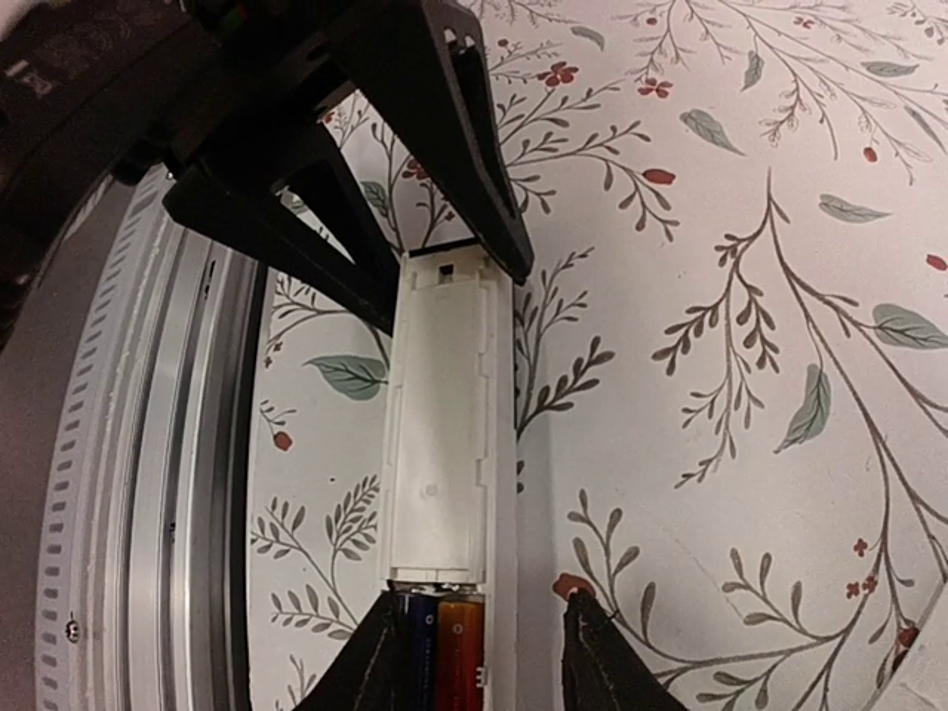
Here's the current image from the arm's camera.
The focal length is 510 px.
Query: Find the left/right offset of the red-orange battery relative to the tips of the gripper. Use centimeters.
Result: 0.5 centimeters to the left
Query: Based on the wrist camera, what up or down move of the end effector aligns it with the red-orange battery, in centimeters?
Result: 1.4 centimeters down
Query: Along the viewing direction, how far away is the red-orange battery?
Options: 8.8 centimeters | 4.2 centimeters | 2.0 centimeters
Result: 8.8 centimeters
